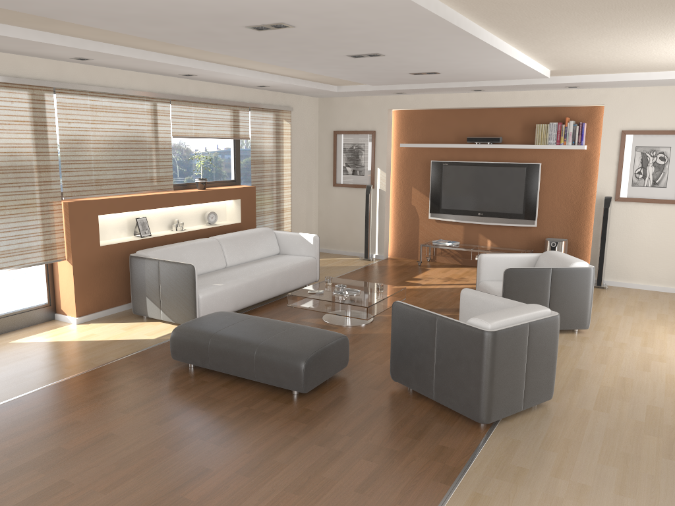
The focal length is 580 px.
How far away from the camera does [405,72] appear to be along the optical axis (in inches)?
238

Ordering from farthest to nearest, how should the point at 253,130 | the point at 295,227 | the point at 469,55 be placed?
the point at 295,227, the point at 253,130, the point at 469,55

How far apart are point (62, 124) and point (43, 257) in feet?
4.16

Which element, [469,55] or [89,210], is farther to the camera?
[89,210]

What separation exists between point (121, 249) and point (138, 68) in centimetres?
187

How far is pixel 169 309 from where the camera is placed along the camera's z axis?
5677 mm

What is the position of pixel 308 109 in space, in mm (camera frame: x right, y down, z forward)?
(-450, -2251, 9178)

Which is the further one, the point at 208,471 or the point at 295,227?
the point at 295,227

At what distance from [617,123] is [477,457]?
18.2 ft

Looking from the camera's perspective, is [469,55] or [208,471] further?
[469,55]

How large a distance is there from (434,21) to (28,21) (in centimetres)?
281

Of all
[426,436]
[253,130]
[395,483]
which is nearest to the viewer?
[395,483]

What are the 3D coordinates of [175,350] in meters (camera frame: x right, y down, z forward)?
(-1.28, 0.77, 4.62)

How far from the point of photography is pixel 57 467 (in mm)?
3225

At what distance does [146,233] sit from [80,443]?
3.40 meters

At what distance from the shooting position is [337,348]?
4411 millimetres

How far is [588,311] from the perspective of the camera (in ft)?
18.3

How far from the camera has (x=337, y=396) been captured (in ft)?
13.7

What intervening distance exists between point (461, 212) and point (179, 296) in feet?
15.3

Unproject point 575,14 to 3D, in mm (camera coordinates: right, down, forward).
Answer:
(1494, -1499, 3676)

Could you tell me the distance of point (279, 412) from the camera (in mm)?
3925

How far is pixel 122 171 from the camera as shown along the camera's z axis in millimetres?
6174

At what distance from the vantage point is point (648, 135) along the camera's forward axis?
718 cm
